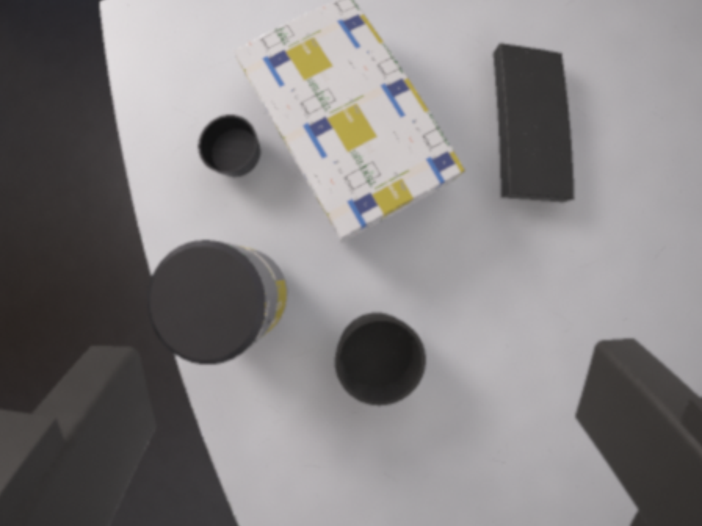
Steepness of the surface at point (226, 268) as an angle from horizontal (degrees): 0°
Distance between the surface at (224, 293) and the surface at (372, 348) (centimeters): 14 centimetres
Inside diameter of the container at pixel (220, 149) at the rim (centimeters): 4 centimetres
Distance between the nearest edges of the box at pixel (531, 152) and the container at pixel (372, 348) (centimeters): 13 centimetres
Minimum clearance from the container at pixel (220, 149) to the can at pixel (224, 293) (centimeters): 6 centimetres
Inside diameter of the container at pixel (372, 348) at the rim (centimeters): 6 centimetres
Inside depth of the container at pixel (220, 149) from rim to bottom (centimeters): 3 centimetres
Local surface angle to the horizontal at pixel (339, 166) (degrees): 0°
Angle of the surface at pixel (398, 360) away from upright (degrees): 89°
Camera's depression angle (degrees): 89°
